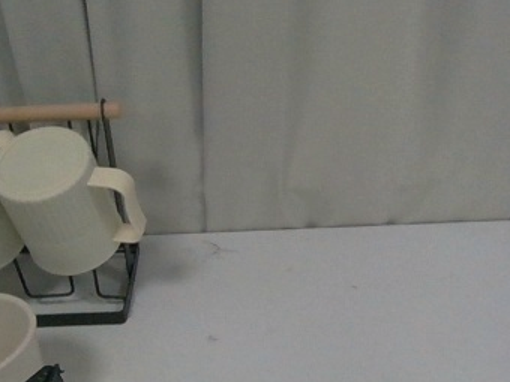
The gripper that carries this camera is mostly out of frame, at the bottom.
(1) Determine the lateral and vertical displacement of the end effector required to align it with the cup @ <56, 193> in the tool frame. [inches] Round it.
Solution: 5in to the left / 5in down.
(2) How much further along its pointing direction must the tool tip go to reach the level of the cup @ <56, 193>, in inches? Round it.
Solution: Approximately 12in.
